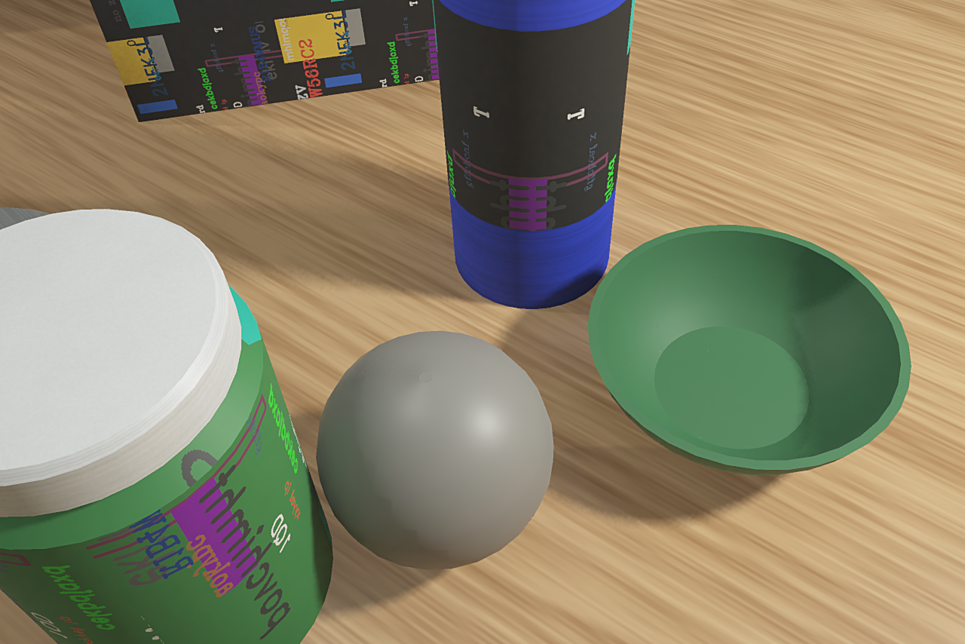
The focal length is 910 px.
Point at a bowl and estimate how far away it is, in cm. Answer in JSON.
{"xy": [749, 349], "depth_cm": 31.3}
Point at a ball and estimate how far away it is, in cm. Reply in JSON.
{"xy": [434, 450], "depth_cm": 22.4}
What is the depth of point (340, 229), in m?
0.365
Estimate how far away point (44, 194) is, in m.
0.385
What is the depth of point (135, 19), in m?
0.377
